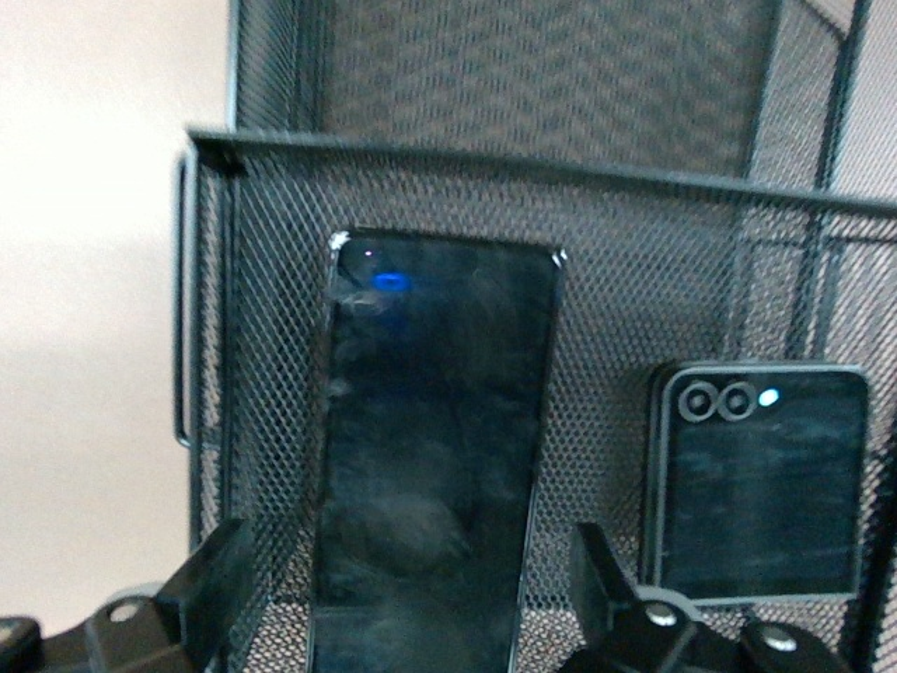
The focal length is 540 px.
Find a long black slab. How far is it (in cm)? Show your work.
Location: (428, 449)
Edges: (324, 449), (537, 462)
Span in pixels = √((537 - 324)² + (462 - 449)²) = 213 px
True span ≈ 6.8 cm
Depth = focal length · true span / span in pixels = 540 · 6.8 / 213 = 17.2 cm
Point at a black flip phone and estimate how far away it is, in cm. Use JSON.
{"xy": [757, 484], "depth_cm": 17.8}
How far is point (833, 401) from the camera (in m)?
0.176
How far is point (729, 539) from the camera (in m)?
0.180
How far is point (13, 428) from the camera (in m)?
0.294
